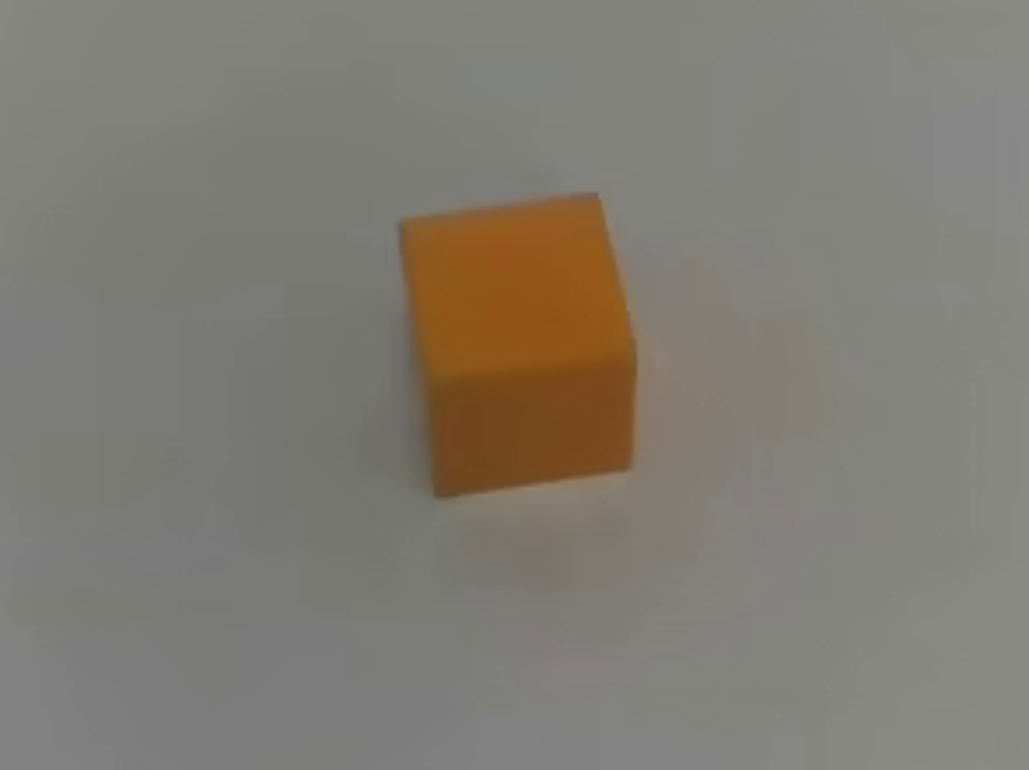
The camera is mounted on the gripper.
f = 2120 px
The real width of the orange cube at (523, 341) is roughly 4 cm.
